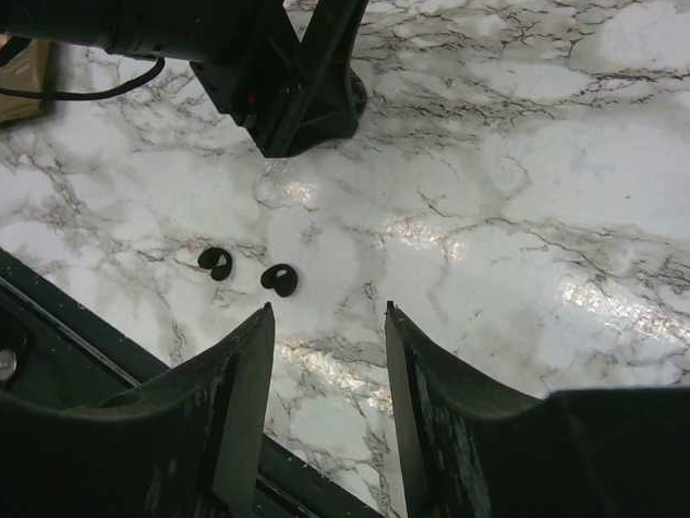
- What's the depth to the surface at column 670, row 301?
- about 23.0 cm
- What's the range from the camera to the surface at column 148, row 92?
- about 38.7 cm
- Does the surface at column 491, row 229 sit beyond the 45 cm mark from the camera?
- no
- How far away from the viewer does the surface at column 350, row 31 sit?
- about 20.6 cm
